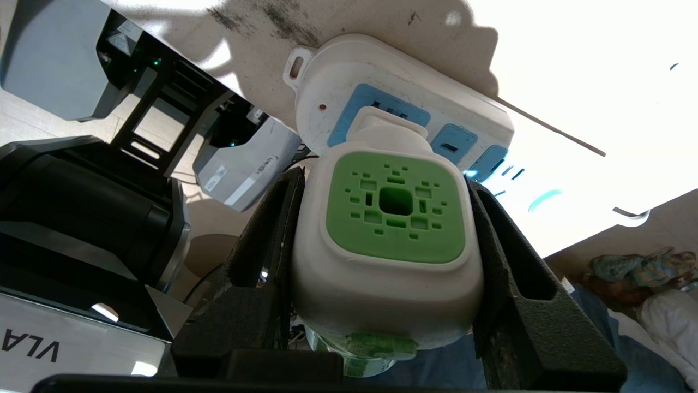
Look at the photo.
Query: In this image, which is closer: the power strip near (x=403, y=103) or the spot at (x=505, y=355)?
[a] the power strip near (x=403, y=103) [b] the spot at (x=505, y=355)
Result: b
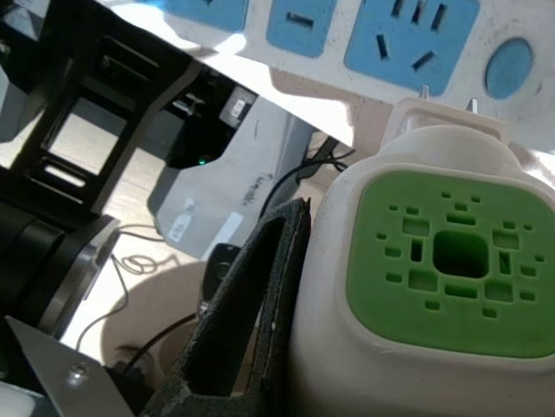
Query: In this image, which is closer: the spot at (x=465, y=268) or the power strip near (x=402, y=24)?
[a] the power strip near (x=402, y=24) [b] the spot at (x=465, y=268)
Result: b
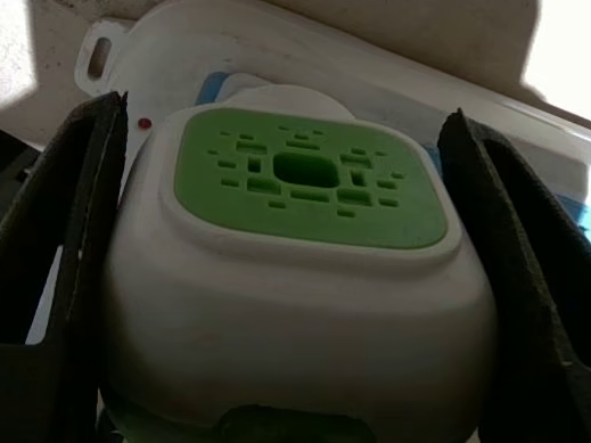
Query: In this image, which is closer: the white power strip near (x=220, y=31) or the spot at (x=8, y=155)?
[a] the white power strip near (x=220, y=31) [b] the spot at (x=8, y=155)
Result: a
